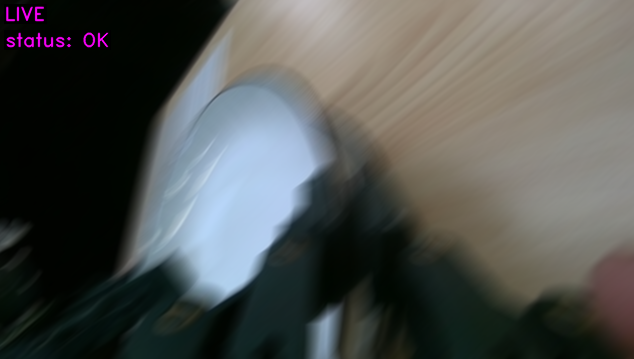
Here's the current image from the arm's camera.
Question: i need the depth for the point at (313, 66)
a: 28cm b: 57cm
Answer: a: 28cm

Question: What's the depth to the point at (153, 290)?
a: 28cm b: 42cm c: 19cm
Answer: c: 19cm

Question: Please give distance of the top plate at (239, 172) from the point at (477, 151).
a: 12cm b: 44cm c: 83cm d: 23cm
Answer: a: 12cm

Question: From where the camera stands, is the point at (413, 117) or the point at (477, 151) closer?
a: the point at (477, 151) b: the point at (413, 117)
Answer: a: the point at (477, 151)

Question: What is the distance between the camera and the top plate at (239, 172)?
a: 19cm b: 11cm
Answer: a: 19cm

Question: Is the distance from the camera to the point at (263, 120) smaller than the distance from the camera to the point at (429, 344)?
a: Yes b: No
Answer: b: No

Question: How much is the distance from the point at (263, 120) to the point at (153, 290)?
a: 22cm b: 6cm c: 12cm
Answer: c: 12cm

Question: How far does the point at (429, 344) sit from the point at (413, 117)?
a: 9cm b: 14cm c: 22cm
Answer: b: 14cm

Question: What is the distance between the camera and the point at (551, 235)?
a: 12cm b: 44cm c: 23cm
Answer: a: 12cm

